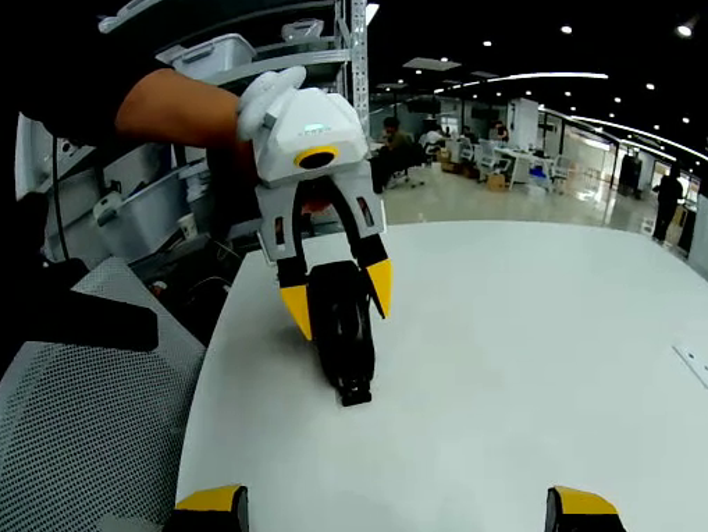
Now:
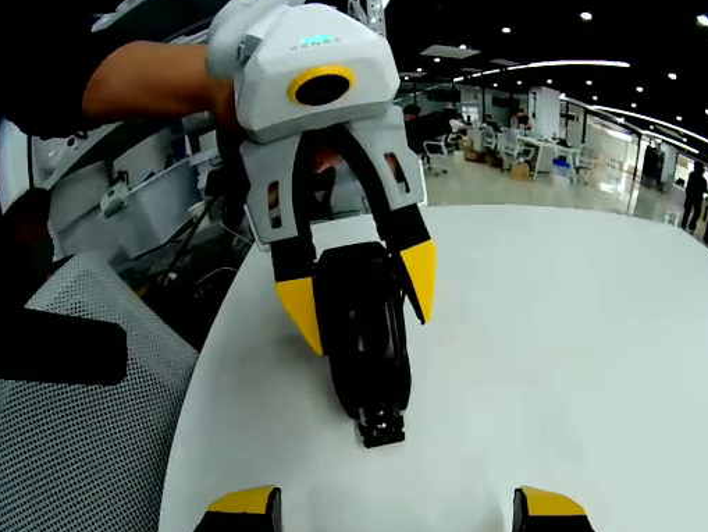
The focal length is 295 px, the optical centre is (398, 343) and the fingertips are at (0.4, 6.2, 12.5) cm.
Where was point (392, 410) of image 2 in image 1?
[362, 378]
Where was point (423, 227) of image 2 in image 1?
[383, 250]
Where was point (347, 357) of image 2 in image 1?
[333, 338]
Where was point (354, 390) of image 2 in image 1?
[334, 365]
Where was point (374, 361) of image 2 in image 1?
[349, 342]
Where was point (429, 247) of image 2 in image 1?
[387, 264]
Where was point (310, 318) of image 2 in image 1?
[304, 314]
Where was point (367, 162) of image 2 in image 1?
[344, 202]
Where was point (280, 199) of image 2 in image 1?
[283, 229]
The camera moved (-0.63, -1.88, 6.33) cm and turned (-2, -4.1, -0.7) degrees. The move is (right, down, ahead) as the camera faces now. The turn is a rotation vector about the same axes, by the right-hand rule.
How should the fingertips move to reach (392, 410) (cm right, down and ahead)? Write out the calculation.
Same point in image 1: (362, 378)
Lens distortion: small
Corrected for the turn = (362, 378) rotated by (2, 4.1, 0.7) degrees = (383, 367)
Disparity in y = 367 − 410 = -43 px
Pixels from centre = 367 − 343 = 24 px
Depth = (focal length × move down − pixels from centre × move ahead) ÷ disparity = (295 × (-1.88) − 24 × 6.33) ÷ (-43) = (-554.6 − 151.92) ÷ (-43) = -706.52 ÷ (-43) = 16.4 cm
Right of the camera = (x − centre x) × depth ÷ focal length = (392 − 398) × 16.4 ÷ 295 = -0.3 cm
Down from the camera = (y − centre y) × depth ÷ focal length = (410 − 343) × 16.4 ÷ 295 = 3.7 cm
From the fingertips = (right, down, depth) − fingertips = (-0.3, 3.7, 16.4) − (0.4, 6.2, 12.5) = (-0.7, -2.5, 3.9) cm
Would the fingertips close on that exact spot? no
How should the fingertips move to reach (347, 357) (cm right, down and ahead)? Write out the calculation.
Same point in image 1: (333, 338)
Lens distortion: small
Corrected for the turn = (333, 338) rotated by (2, 4.1, 0.7) degrees = (355, 327)
Disparity in y = 327 − 357 = -30 px
Pixels from centre = 327 − 343 = -16 px
Depth = (focal length × move down − pixels from centre × move ahead) ÷ disparity = (295 × (-1.88) − (-16) × 6.33) ÷ (-30) = (-554.6 − (-101.28)) ÷ (-30) = -453.32 ÷ (-30) = 15.1 cm
Right of the camera = (x − centre x) × depth ÷ focal length = (347 − 398) × 15.1 ÷ 295 = -2.6 cm
Down from the camera = (y − centre y) × depth ÷ focal length = (357 − 343) × 15.1 ÷ 295 = 0.7 cm
From the fingertips = (right, down, depth) − fingertips = (-2.6, 0.7, 15.1) − (0.4, 6.2, 12.5) = (-3.0, -5.5, 2.6) cm
Would the fingertips close on that exact spot? no
